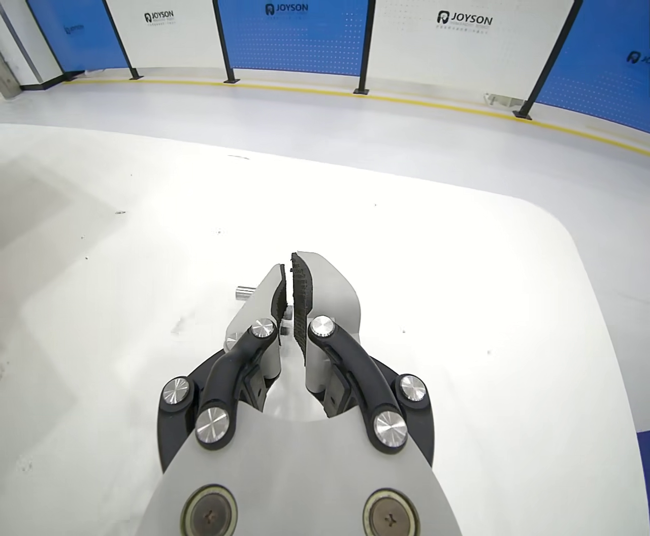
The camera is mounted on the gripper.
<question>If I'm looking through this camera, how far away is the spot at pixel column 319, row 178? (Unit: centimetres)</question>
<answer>approx. 27.8 cm</answer>
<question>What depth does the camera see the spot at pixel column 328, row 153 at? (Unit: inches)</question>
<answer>approx. 63.5 in</answer>
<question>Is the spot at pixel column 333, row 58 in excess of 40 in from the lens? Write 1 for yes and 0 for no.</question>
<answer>1</answer>
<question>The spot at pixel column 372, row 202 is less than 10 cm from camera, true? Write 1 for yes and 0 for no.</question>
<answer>0</answer>
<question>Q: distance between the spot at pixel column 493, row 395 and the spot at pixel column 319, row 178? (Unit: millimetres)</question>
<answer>approx. 245 mm</answer>
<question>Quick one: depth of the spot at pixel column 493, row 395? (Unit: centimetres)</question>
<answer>approx. 13.9 cm</answer>
